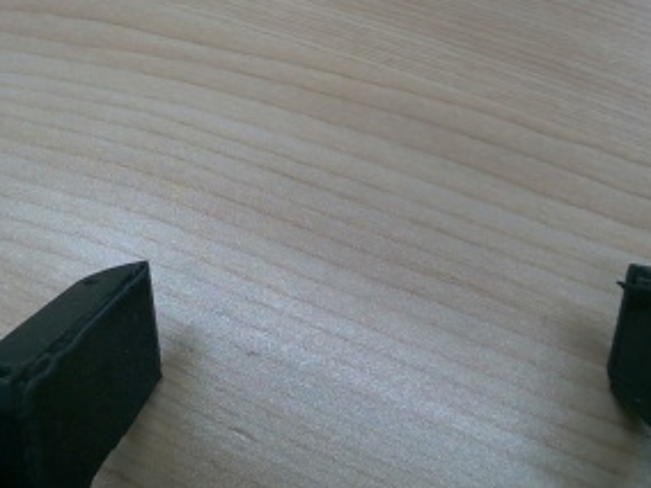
### What's the distance from my viewpoint to pixel <427, 150>?
approx. 12.3 centimetres

### I need to know: is pixel <257, 26> nearer the camera than pixel <615, 315> is? True or false?
false

### What's the straight distance from pixel <257, 26> over to pixel <370, 257>?
approx. 8.0 centimetres

### Seen from the camera, which is farther off, pixel <370, 257> or pixel <452, 58>?
pixel <452, 58>

### Along the viewing direction, how far away is pixel <443, 127>?
approx. 12.6 centimetres

### Pixel <278, 209> is less than 20 centimetres from camera, true? True or false?
true

### Between pixel <427, 150> and pixel <615, 315>, how far is it?
approx. 5.6 centimetres

